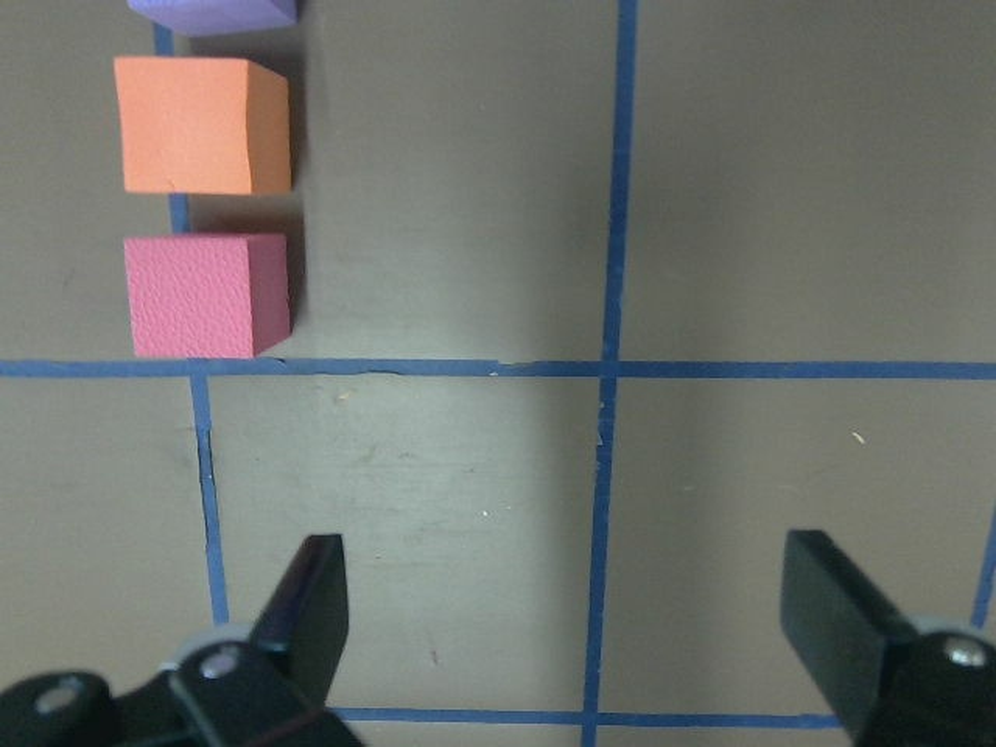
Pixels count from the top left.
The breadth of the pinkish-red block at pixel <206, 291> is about 77 mm.
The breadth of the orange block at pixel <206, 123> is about 78 mm.
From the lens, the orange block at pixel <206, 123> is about 333 mm away.
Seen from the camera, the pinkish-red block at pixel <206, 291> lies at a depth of 352 mm.
